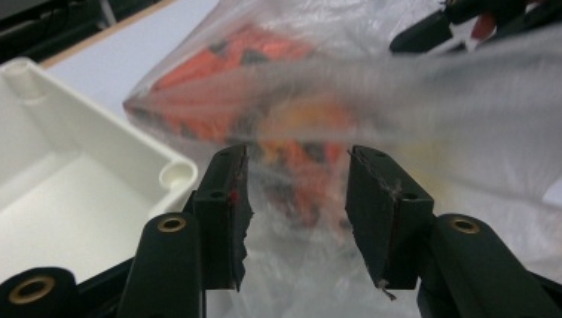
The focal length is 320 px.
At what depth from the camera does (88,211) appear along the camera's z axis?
23.9cm

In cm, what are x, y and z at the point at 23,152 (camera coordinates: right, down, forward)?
(-21.1, -0.5, 25.4)

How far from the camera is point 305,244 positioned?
0.721 ft

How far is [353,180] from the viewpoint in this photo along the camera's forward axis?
3.88 inches

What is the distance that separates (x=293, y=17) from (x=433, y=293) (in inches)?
16.29

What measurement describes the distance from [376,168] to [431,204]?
19 mm

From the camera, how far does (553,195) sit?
0.784 feet

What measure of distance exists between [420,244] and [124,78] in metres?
0.362

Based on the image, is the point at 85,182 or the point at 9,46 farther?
the point at 9,46

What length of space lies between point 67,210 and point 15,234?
3.7cm

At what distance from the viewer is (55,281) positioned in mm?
56

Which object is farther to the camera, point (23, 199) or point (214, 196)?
point (23, 199)

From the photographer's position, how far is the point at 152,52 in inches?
15.02

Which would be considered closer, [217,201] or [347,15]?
[217,201]

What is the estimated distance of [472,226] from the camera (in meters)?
0.070

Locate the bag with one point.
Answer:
(415, 88)

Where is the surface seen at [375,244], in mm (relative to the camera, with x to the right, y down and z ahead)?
(24, 22, 82)

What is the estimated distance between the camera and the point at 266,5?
1.464 feet
